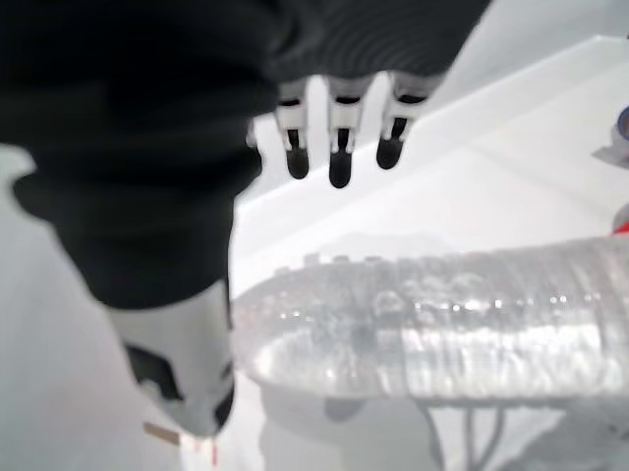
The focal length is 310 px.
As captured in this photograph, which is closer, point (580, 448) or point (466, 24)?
point (466, 24)

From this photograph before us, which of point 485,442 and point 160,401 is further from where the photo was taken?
point 485,442

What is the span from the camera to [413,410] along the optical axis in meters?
0.197

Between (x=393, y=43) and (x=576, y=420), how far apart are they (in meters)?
0.219

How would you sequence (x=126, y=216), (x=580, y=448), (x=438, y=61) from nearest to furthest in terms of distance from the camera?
1. (x=126, y=216)
2. (x=438, y=61)
3. (x=580, y=448)

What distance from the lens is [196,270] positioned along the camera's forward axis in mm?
64

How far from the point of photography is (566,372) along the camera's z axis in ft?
0.416

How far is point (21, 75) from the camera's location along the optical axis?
0.040 meters

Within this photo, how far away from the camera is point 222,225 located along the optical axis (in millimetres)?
63

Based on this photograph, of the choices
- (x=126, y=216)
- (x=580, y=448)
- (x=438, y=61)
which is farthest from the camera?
(x=580, y=448)

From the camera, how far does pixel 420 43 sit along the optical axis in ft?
0.215

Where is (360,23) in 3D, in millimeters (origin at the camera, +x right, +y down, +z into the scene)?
(11, -40, 55)

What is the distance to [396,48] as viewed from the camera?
0.064 metres

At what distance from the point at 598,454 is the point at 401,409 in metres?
0.100

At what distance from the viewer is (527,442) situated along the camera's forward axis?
6.71 inches

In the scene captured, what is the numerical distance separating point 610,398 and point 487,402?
62mm

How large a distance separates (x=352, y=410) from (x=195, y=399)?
0.512 ft

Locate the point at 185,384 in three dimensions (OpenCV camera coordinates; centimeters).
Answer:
(-2.8, 3.3, 7.7)

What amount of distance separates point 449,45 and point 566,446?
0.685 feet

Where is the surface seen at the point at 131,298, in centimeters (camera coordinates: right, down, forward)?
(-3.4, 1.0, 6.3)

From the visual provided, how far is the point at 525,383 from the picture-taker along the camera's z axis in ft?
0.440

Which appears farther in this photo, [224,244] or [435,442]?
[435,442]
